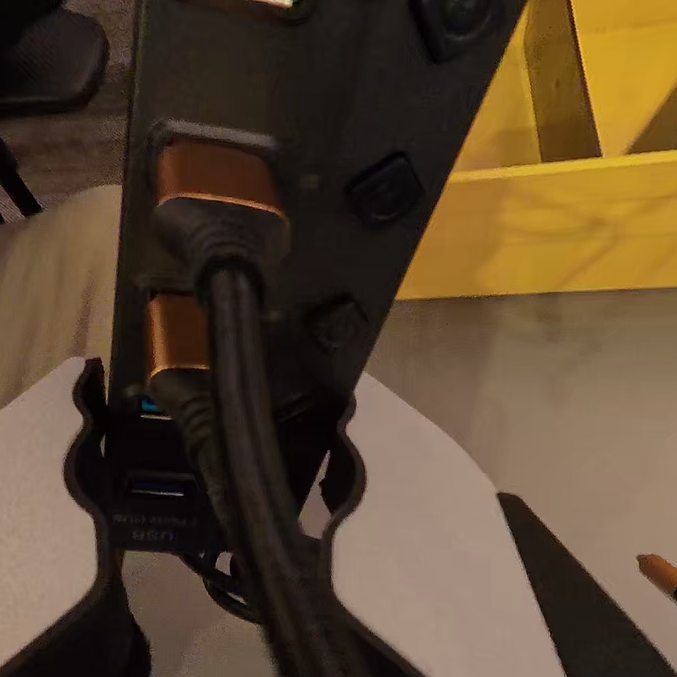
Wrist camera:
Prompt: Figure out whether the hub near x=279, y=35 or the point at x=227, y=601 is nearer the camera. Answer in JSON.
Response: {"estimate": "hub near x=279, y=35"}

